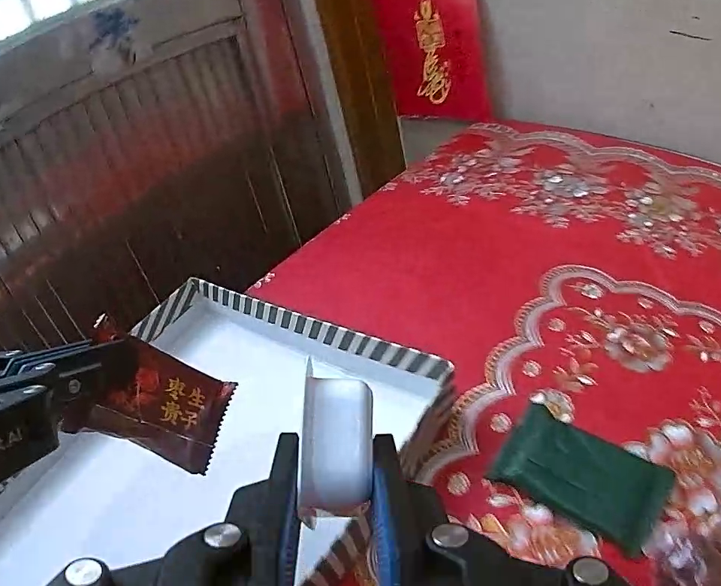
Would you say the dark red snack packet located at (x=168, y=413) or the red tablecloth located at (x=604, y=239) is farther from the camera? Probably the red tablecloth.
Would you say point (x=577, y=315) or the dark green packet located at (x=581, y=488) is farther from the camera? Probably point (x=577, y=315).
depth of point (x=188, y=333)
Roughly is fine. About 35 cm.
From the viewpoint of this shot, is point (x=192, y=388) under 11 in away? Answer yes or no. yes
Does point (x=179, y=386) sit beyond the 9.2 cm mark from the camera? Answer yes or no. yes
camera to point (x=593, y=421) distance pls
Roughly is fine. Approximately 23 cm.
